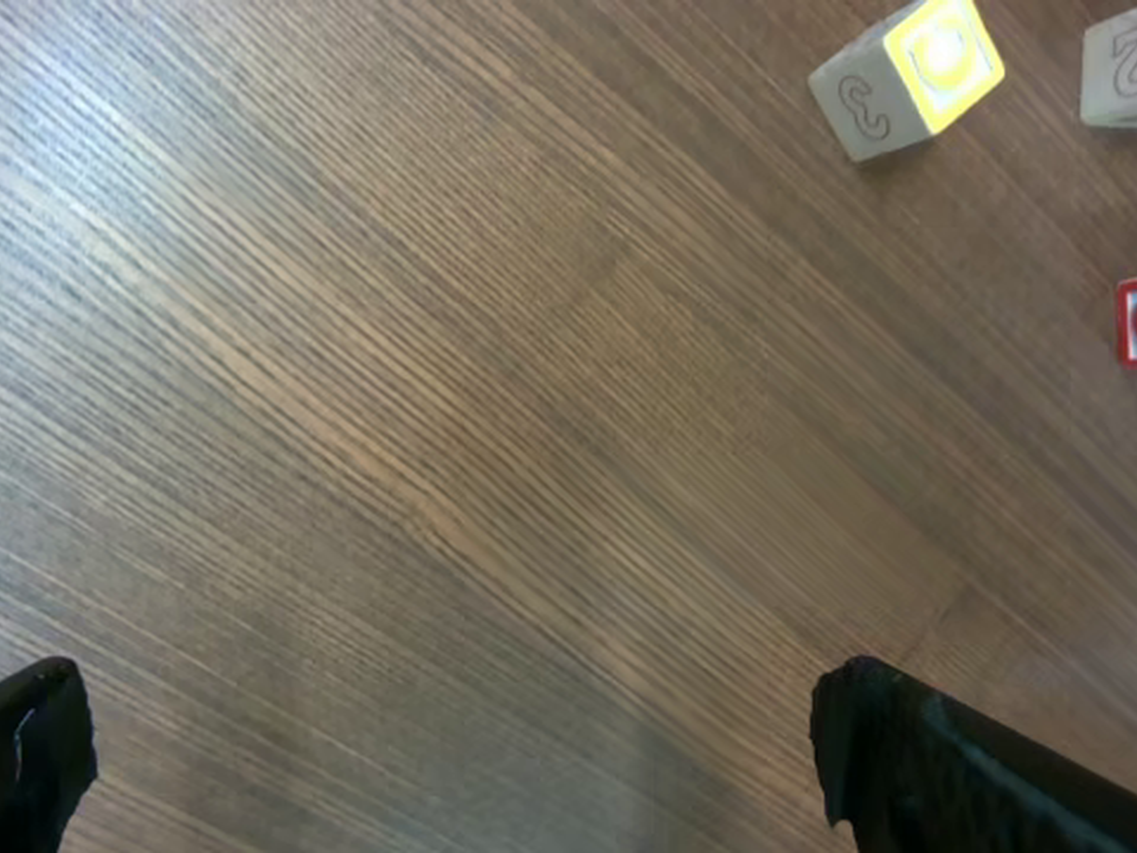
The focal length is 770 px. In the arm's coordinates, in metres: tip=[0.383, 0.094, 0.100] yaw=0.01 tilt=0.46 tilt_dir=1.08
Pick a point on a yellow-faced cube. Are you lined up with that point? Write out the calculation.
Yellow-faced cube: at (915, 72)
Where the gripper would land: (366, 528)
Error right in the picture ≈ 0.140 m
Error up in the picture ≈ 0.122 m
Picture right, in the arm's axes = (cos(yaw), sin(yaw)) = (cos(0.01), sin(0.01)) = (1.000, 0.010)
Picture up, in the arm's axes = (-sin(yaw), cos(yaw)) = (-0.010, 1.000)
Move = error right · picture right + error up · picture up = 0.140 · (1.000, 0.010) + 0.122 · (-0.010, 1.000) = (0.139, 0.123) m
Goal = tip + move = (0.383, 0.094) + (0.139, 0.123) = (0.522, 0.217) m
Length of the move = √(0.139² + 0.123²) = 0.186 m
Lined up (within 0.02 m)? 0.186 ≥ 0.02, so no
